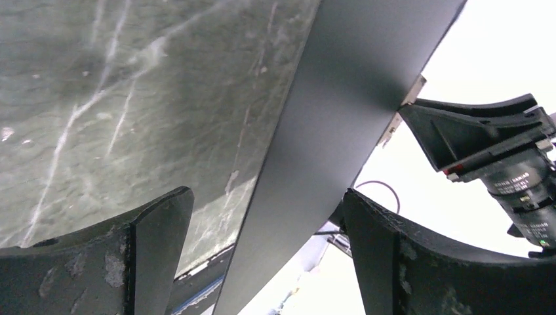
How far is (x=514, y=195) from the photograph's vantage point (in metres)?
0.285

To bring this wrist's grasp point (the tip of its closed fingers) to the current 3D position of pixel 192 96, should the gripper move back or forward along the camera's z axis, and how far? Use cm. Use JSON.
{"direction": "forward", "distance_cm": 8.2}

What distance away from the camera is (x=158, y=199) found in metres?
0.119

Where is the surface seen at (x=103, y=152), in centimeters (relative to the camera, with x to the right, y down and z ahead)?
(-11.9, -0.5, 19.3)

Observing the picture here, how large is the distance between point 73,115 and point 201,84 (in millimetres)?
95

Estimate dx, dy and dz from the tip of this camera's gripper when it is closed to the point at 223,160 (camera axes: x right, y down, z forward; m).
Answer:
(-0.052, -0.016, 0.157)

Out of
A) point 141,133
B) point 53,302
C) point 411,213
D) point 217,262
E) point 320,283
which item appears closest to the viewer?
point 53,302

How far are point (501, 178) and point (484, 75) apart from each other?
551 millimetres

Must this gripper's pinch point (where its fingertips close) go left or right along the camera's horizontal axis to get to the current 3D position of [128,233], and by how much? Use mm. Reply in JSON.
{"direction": "left", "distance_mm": 40}

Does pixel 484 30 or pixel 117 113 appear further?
pixel 484 30

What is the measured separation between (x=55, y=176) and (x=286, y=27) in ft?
0.759

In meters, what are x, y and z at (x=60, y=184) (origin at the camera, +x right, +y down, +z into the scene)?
(-0.139, 0.016, 0.180)

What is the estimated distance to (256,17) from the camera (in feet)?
0.801

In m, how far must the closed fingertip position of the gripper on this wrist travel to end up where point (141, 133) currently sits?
0.118

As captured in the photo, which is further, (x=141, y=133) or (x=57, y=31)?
(x=141, y=133)

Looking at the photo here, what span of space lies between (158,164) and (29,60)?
0.114 m

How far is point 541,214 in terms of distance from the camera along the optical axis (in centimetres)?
27.9

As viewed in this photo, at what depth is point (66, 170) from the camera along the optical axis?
0.586 feet

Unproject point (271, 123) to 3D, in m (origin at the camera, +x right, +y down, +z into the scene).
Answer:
(-0.008, -0.043, 0.346)

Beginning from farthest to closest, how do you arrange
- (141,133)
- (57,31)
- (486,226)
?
(486,226)
(141,133)
(57,31)

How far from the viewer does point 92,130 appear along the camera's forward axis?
180 millimetres

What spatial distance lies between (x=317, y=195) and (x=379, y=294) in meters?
0.153

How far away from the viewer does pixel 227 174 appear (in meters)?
0.325

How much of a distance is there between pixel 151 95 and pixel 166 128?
0.032 metres

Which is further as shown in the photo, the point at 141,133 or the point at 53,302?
the point at 141,133

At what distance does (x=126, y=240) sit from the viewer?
3.39 inches

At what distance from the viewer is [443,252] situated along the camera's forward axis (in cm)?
6.8
